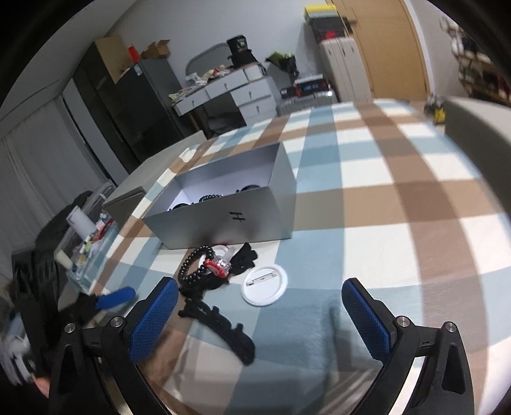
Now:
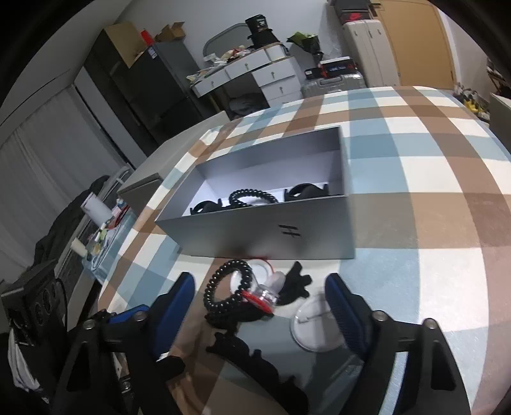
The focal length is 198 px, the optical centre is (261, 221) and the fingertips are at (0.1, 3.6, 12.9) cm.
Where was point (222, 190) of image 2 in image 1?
[194, 196]
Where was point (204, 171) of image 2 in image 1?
[181, 182]
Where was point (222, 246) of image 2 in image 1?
[193, 237]
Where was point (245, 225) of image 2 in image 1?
[207, 215]
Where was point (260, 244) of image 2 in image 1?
[220, 232]
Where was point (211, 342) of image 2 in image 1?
[182, 307]
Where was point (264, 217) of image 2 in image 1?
[219, 207]
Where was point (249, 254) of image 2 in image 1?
[213, 242]
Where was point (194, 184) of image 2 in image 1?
[173, 192]
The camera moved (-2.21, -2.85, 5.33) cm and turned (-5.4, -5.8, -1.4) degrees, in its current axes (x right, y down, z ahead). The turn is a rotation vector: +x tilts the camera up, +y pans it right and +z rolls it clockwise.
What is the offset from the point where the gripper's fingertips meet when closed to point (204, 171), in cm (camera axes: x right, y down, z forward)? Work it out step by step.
Same point in image 1: (181, 182)
Lens distortion: small
Corrected for the turn = (181, 182) rotated by (5.4, 5.8, 1.4) degrees = (203, 162)
Disparity in y = 162 - 171 = -9 px, too small to triangulate
Estimated depth ≈ 24.1 cm
Right of the camera ≈ -7.3 cm
Down from the camera ≈ -6.5 cm
From the fingertips = (right, down, depth) - fingertips = (-7.3, -6.5, 24.1) - (0.1, 3.6, 12.9) = (-7.4, -10.1, 11.2) cm
Between the fingers? no
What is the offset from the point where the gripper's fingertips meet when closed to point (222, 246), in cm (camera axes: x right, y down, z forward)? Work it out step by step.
Same point in image 1: (193, 237)
Lens distortion: small
Corrected for the turn = (193, 237) rotated by (5.4, 5.8, 1.4) degrees = (215, 217)
Disparity in y = 217 - 246 = -29 px
Pixels from centre = 217 - 221 = -4 px
Depth = (focal length · move down - pixels from centre · move ahead) / disparity = (198 · (-2.85) - (-4) · 5.33) / (-29) = (-564.3 - (-21.32)) / (-29) = -542.98 / (-29) = 18.7 cm
Right of the camera = (x - centre x) · depth / focal length = (222 - 261) · 18.7 / 198 = -3.7 cm
Down from the camera = (y - centre y) · depth / focal length = (246 - 221) · 18.7 / 198 = 2.4 cm
From the fingertips = (right, down, depth) - fingertips = (-3.7, 2.4, 18.7) - (0.1, 3.6, 12.9) = (-3.8, -1.2, 5.8) cm
Between the fingers? no
